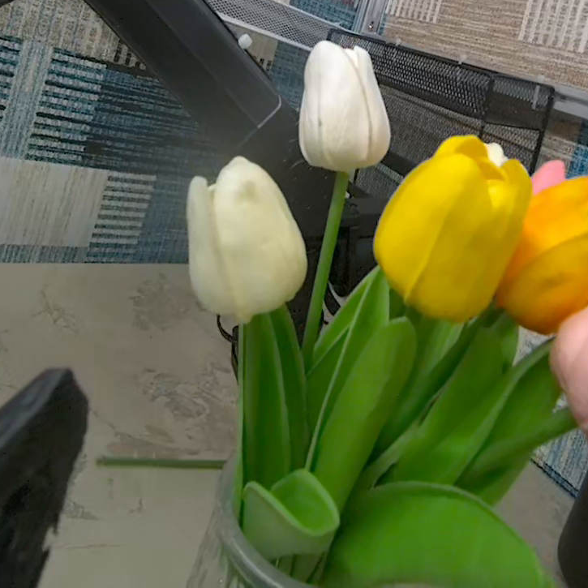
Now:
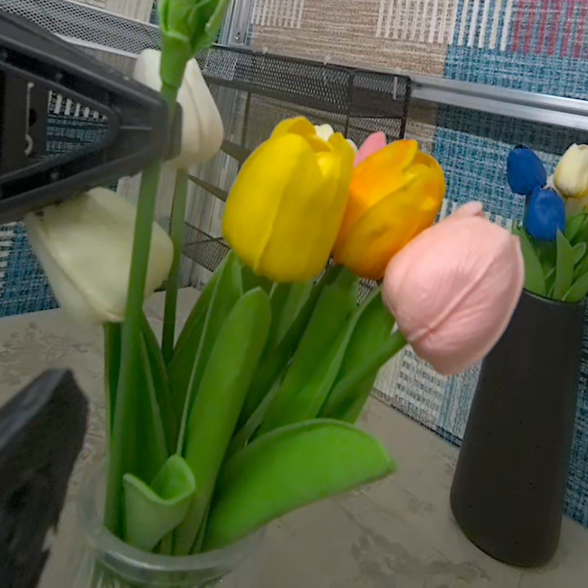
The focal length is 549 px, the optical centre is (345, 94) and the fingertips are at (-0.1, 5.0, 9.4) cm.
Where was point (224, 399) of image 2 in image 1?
[358, 428]
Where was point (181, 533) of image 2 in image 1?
[302, 558]
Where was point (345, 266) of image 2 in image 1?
[507, 312]
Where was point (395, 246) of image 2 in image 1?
[573, 302]
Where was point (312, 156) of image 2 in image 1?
[482, 183]
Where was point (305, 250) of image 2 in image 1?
[464, 288]
